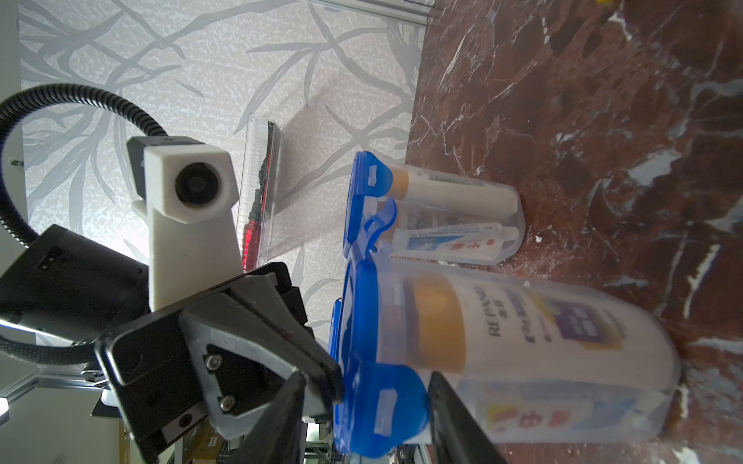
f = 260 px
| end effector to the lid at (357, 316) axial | 1.0cm |
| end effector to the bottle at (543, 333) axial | 1.6cm |
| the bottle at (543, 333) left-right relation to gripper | Right |
